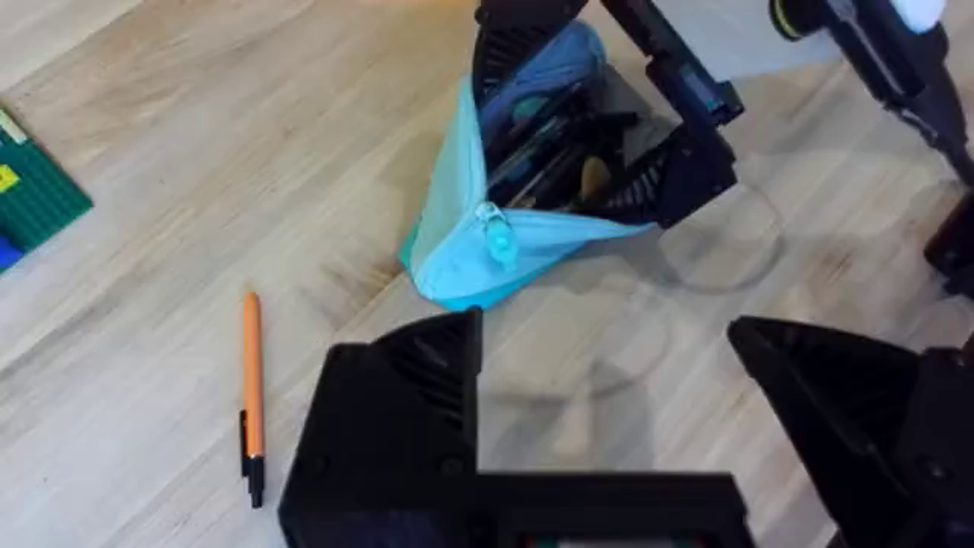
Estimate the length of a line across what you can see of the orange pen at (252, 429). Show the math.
Physical size ≈ 14.6 cm
Edge pixels: (252, 293), (252, 507)
Size in the image = 507 - 293 = 214 px
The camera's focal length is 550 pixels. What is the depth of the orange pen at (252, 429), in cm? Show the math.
Depth = focal length · physical size / size in the image = 550 · 14.6 / 214 = 37.5 cm
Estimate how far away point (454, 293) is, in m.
0.388
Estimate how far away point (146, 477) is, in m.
0.369
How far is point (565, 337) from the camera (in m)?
0.422
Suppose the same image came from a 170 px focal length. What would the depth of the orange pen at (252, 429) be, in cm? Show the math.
Depth = focal length · physical size / size in the image = 170 · 14.6 / 214 = 11.6 cm
